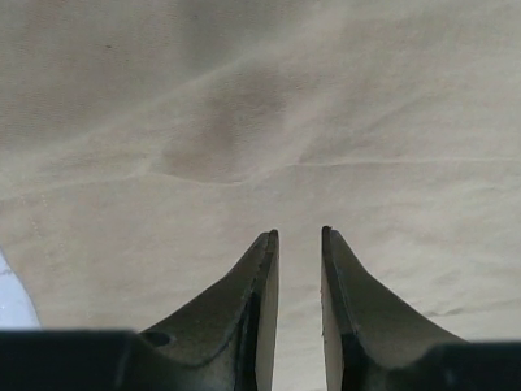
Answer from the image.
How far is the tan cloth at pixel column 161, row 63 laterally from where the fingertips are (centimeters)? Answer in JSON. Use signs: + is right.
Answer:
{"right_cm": -3.8}
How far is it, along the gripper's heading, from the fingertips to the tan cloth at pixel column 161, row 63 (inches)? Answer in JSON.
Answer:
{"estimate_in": 1.3}
